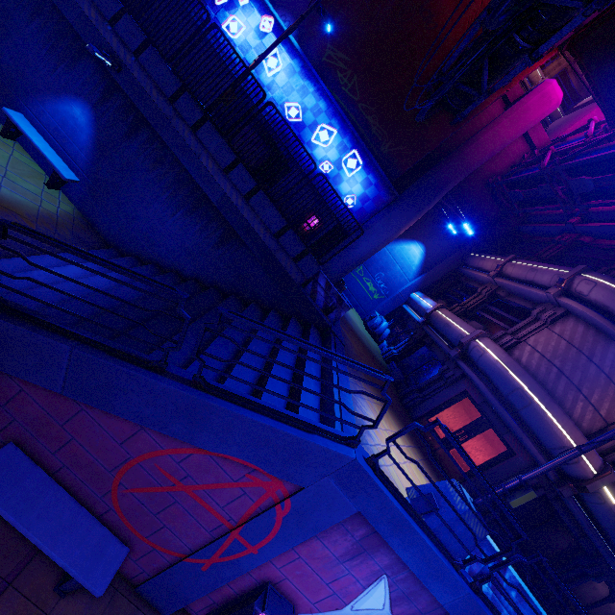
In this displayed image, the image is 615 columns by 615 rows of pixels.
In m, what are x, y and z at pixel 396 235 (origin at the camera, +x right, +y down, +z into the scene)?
(4.49, -3.62, 15.54)

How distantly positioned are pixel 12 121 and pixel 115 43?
382cm

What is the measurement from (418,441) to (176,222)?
11582 millimetres

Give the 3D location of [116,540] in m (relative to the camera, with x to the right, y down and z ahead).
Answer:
(-3.01, 3.68, 4.85)

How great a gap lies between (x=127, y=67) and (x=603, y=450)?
1972 cm

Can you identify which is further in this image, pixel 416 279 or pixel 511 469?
pixel 416 279

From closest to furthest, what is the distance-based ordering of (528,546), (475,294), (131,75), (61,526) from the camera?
(61,526)
(131,75)
(528,546)
(475,294)

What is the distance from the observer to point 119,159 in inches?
380

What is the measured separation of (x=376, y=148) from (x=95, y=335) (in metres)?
15.4

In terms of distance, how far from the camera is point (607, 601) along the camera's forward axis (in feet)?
42.5

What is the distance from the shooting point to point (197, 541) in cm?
498

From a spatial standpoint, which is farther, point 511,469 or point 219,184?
point 511,469

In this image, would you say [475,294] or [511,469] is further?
[475,294]

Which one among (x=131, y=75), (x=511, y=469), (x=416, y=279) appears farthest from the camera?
(x=416, y=279)

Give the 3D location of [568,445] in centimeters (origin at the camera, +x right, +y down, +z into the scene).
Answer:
(861, 455, 1015)

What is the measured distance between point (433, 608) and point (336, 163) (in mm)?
15856

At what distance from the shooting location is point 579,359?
37.0ft

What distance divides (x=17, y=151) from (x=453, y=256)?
75.3 ft

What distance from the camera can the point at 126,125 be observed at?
9.41 metres

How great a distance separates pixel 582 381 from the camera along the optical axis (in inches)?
434

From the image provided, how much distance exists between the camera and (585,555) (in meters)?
12.2

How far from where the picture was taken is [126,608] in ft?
16.6

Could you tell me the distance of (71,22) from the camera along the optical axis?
8.76 m
